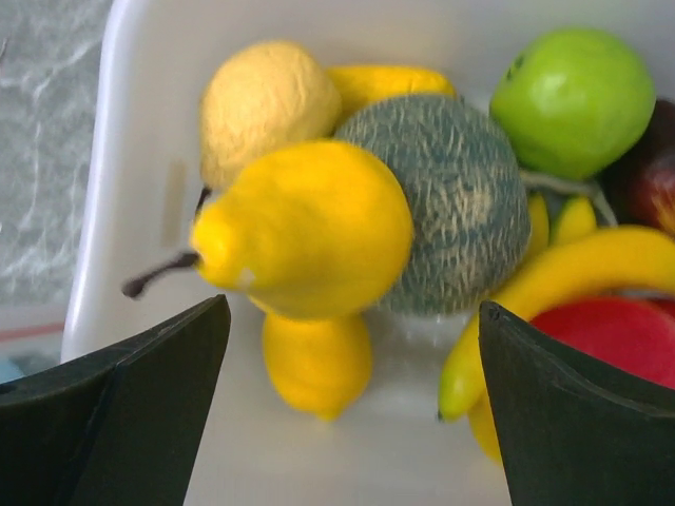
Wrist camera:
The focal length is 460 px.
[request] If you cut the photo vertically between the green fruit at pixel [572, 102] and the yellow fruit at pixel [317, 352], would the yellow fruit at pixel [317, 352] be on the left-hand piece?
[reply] yes
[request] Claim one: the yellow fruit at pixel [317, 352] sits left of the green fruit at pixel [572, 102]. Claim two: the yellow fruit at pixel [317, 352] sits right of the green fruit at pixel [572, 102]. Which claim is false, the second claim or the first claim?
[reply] the second claim
